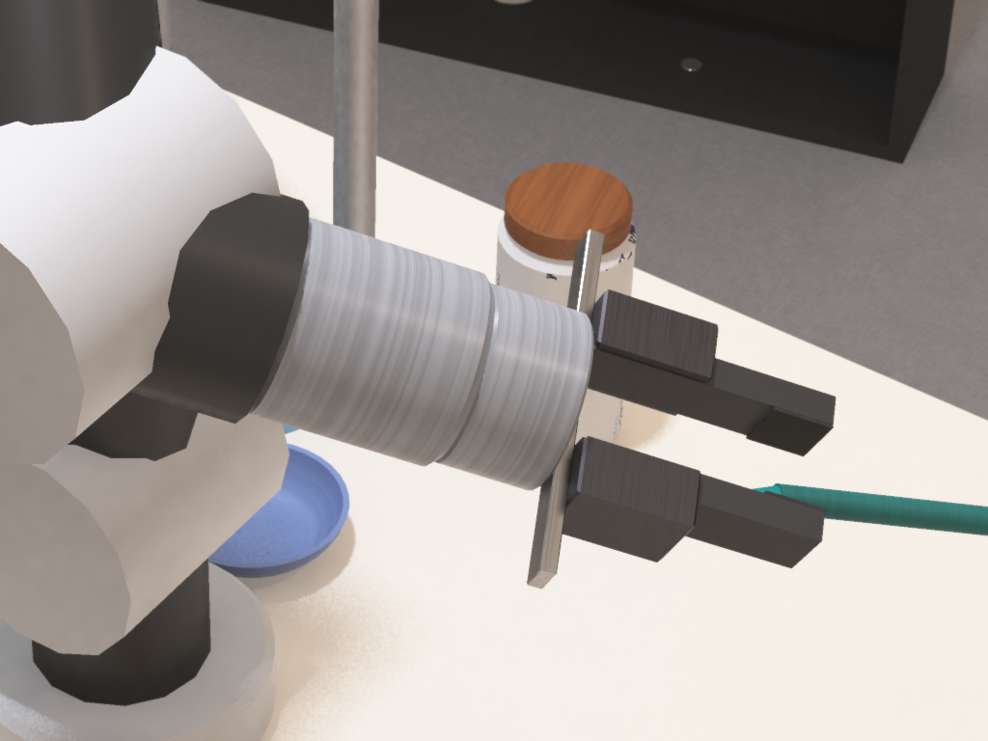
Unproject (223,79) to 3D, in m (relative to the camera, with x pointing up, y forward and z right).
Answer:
(0.294, 3.427, -0.273)

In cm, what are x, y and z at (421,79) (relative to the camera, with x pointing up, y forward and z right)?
(29.5, 343.9, -7.4)

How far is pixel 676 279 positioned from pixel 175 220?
2.152 m

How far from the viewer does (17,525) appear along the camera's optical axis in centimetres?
133.3

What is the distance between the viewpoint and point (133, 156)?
3.478ft

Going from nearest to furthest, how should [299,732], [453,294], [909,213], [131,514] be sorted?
1. [453,294]
2. [131,514]
3. [299,732]
4. [909,213]

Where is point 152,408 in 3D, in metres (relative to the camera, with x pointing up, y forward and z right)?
(-0.015, 1.315, -0.132)

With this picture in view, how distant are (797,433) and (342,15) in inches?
15.08

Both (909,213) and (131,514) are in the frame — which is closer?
(131,514)

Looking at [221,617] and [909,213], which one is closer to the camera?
[221,617]

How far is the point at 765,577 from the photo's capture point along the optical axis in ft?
5.011

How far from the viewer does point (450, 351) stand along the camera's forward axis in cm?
109.0

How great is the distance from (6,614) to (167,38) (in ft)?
1.346

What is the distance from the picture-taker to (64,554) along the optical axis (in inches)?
52.21

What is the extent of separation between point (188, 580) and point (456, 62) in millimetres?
2126

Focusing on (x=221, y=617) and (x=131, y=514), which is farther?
(x=221, y=617)

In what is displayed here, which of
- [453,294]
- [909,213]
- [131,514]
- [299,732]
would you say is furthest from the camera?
[909,213]

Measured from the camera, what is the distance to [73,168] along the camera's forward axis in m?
1.048

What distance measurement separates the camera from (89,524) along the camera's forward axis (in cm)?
130.7

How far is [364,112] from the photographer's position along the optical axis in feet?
4.882

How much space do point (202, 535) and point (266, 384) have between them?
0.273 metres

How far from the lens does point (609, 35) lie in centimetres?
348.3

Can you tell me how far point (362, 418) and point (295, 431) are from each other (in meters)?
0.503
